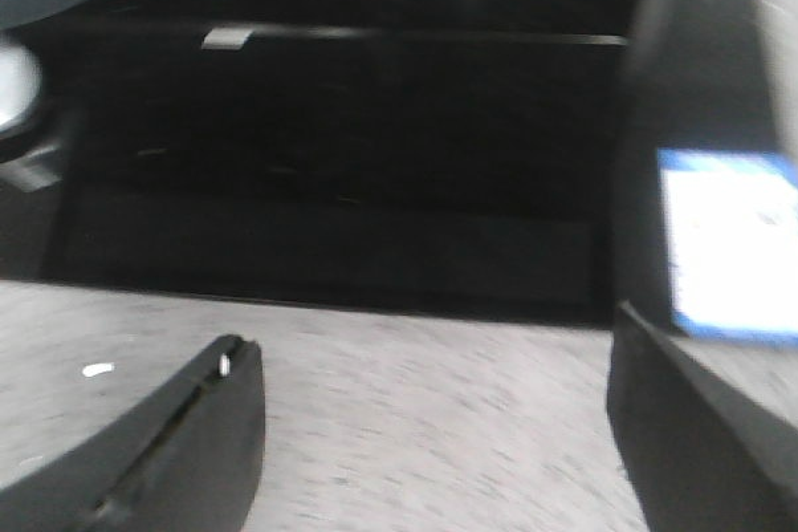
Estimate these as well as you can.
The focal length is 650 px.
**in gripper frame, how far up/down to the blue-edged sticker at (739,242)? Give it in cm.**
Down: 2.7cm

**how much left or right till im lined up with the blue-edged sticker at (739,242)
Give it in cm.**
Right: 11.1cm

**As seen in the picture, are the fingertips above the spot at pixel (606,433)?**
Yes

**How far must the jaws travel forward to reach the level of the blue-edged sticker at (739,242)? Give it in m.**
0.119m

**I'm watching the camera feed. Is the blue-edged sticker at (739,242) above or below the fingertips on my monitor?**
Above

